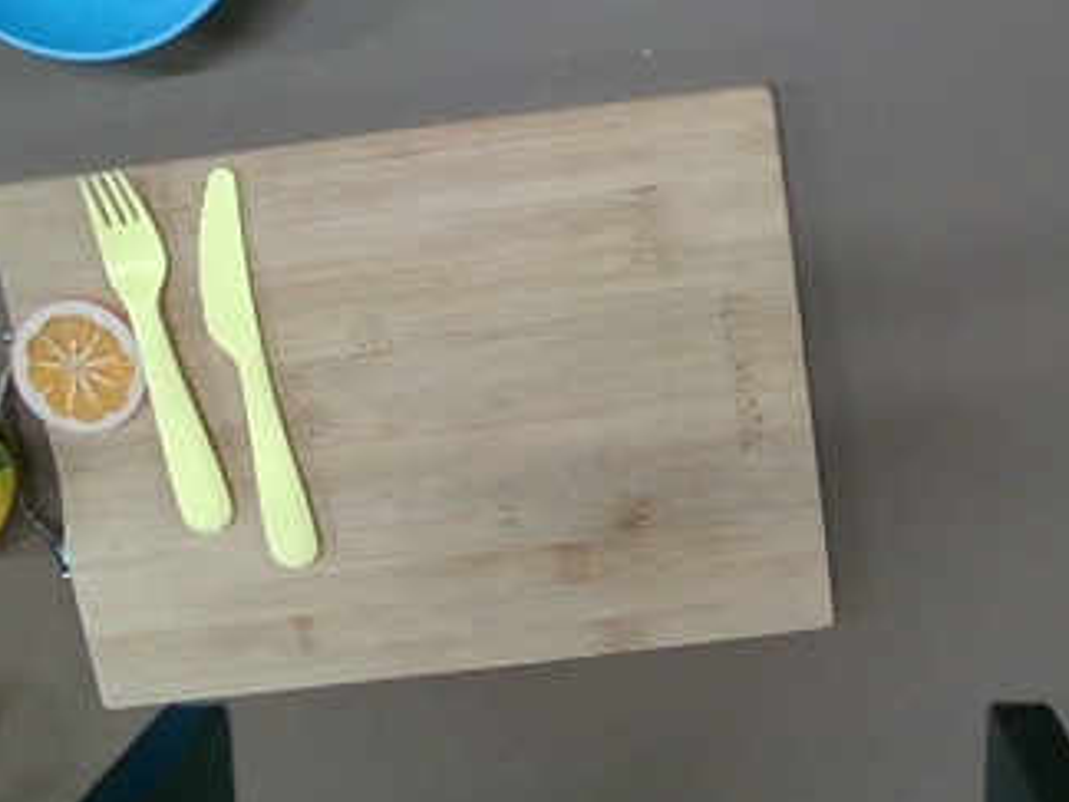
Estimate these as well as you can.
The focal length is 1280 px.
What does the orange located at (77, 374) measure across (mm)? My estimate is 55mm.
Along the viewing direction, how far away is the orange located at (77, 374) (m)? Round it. Roughly 0.54m.
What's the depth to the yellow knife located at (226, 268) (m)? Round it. Roughly 0.53m from the viewpoint.
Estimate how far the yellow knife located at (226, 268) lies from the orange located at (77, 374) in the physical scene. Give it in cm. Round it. Somewhere around 8cm.
